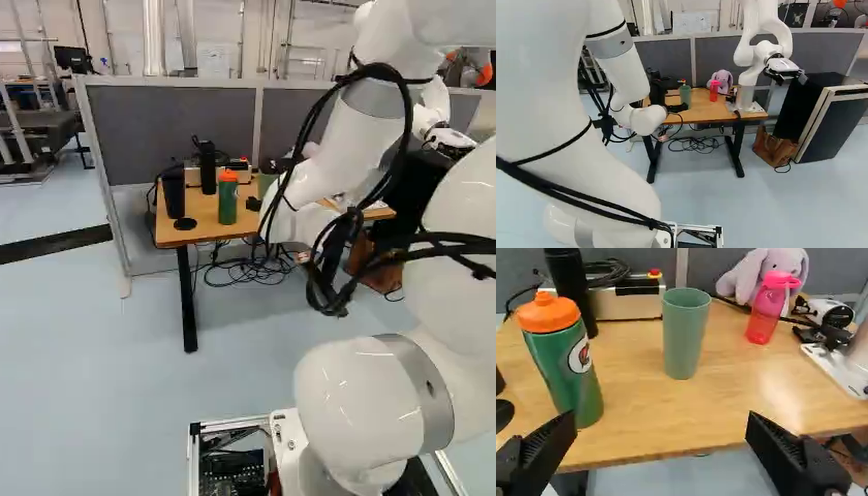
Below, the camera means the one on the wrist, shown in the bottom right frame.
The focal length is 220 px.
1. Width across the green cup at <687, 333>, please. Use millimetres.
77 millimetres
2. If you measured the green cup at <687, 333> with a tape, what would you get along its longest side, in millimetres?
185 millimetres
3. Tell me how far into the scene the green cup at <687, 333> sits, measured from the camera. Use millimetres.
388 millimetres
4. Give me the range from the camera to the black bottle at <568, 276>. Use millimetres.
481 millimetres
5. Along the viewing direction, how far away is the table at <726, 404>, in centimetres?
41.7 centimetres
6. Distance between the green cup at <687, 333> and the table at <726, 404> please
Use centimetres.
15.9 centimetres
